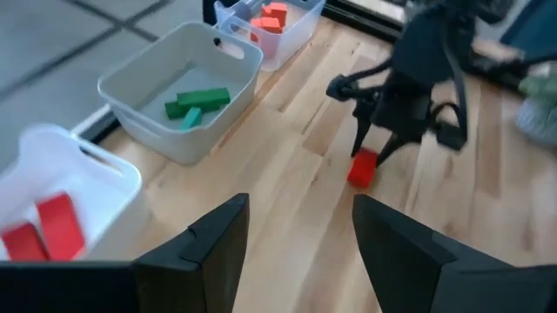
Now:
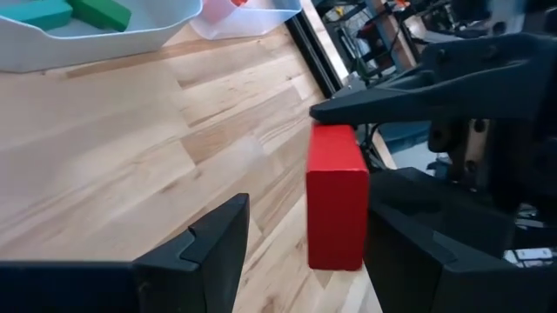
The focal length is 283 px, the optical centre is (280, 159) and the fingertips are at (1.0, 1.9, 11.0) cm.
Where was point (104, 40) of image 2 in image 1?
[225, 114]
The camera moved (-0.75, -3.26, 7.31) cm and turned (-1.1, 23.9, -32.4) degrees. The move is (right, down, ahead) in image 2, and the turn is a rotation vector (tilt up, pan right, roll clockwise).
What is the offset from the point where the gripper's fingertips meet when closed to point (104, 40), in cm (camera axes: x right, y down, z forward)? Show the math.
Match in image 1: (225, 114)
Lens distortion: small, but the shift is too small to rely on once the turn is undone
Depth ≈ 25.3 cm
Right of the camera ≈ -16.0 cm
Down from the camera ≈ -10.8 cm
From the fingertips = (right, down, depth) − fingertips = (-16.0, -10.8, 25.3) − (1.0, 1.9, 11.0) = (-17.0, -12.7, 14.3) cm
Is that point where the fingertips would close? no
